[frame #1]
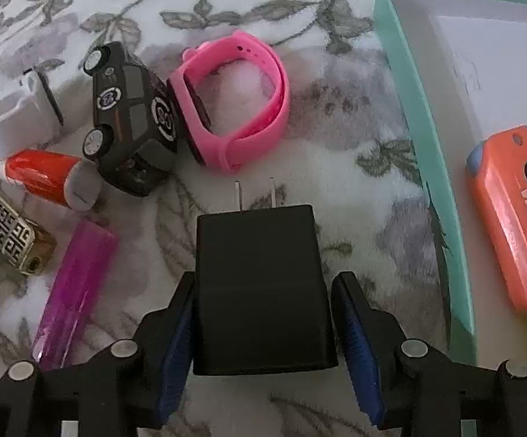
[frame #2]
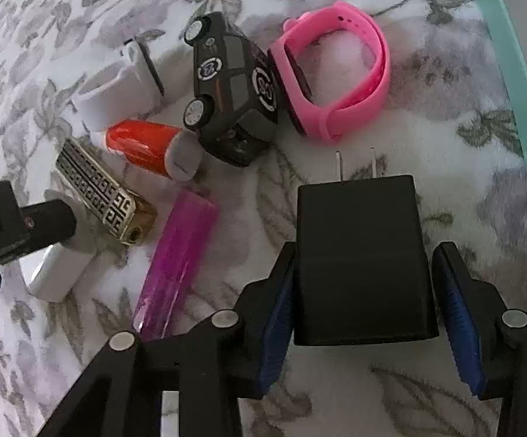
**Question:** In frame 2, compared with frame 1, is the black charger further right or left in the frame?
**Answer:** right

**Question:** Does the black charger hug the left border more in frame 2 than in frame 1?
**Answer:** no

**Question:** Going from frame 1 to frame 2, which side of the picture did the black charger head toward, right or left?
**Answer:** right

